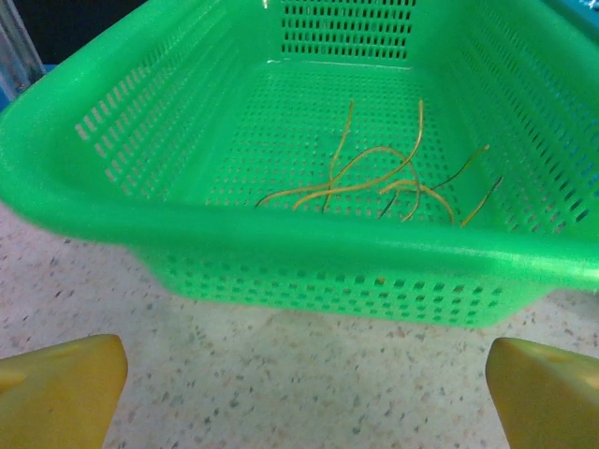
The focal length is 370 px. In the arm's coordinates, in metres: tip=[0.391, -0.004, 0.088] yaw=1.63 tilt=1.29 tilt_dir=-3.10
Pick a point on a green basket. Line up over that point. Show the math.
Green basket: at (280, 238)
Going straight down, the gripper lands at: (298, 446)
Error right in the picture ≈ -0.007 m
Error up in the picture ≈ 0.022 m
Picture right, in the arm's axes = (cos(yaw), sin(yaw)) = (cos(1.63), sin(1.63)) = (-0.059, 0.998)
Picture up, in the arm's axes = (-sin(yaw), cos(yaw)) = (-0.998, -0.059)
Move = error right × picture right + error up × picture up = -0.007 × (-0.059, 0.998) + 0.022 × (-0.998, -0.059) = (-0.022, -0.008) m
Goal = tip + move = (0.391, -0.004) + (-0.022, -0.008) = (0.369, -0.012) m
Distance to move = √((-0.022)² + (-0.008)²) = 0.023 m
Lined up to begin with (within 0.02 m)? 0.023 ≥ 0.02, so no
